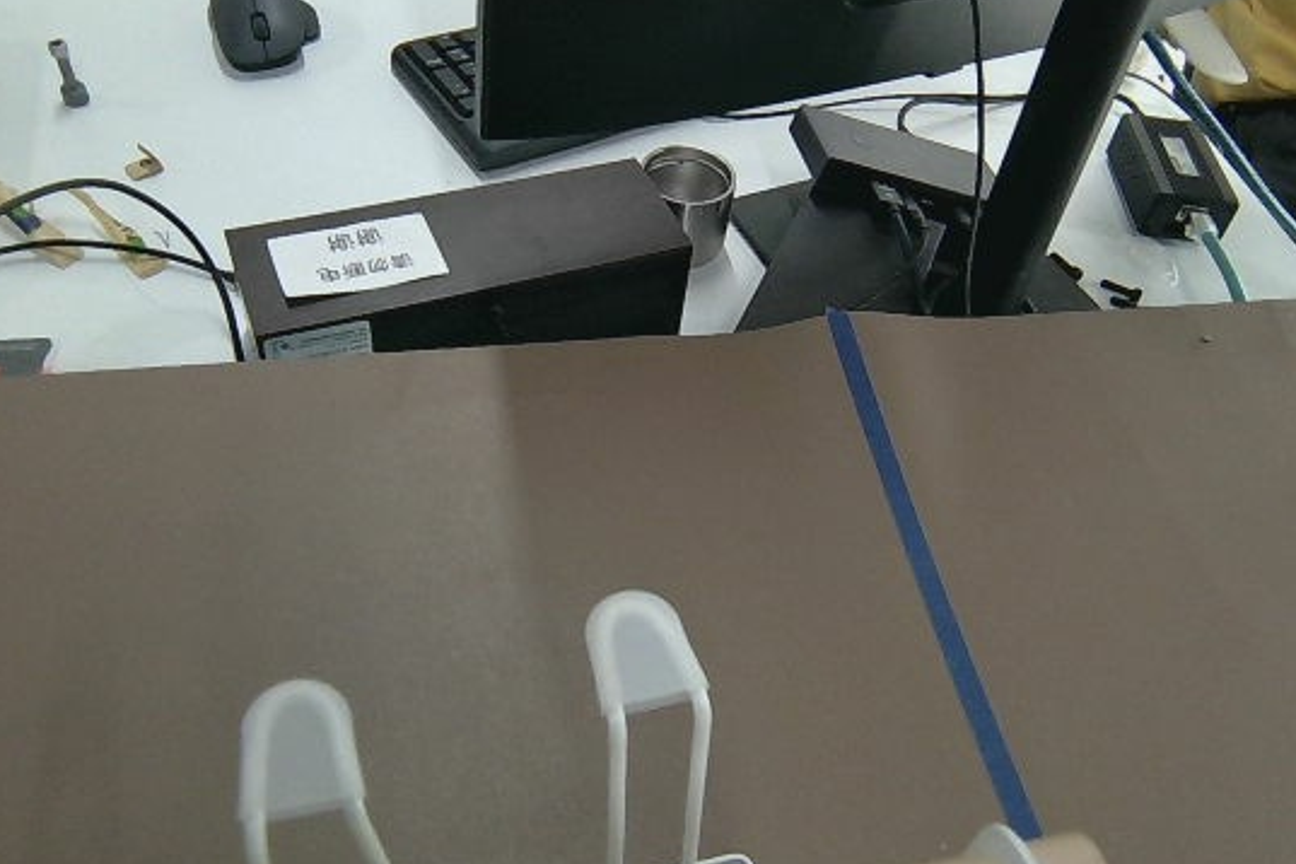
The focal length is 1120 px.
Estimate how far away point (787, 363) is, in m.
0.487
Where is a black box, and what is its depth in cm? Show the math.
Pixel: (573, 254)
Endpoints: (237, 273), (689, 245)
Apparent size = √((689 - 237)² + (273 - 245)²) = 453 px
Physical size ≈ 22.8 cm
Depth = focal length · physical size / apparent size = 1120 · 22.8 / 453 = 56.4 cm
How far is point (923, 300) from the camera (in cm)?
61.9
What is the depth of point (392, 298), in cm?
54.5
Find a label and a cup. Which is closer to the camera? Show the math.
Label: at (368, 254), depth ≈ 56.2 cm
Cup: at (696, 182), depth ≈ 67.4 cm
Comparison: 56.2 < 67.4
Closer: label
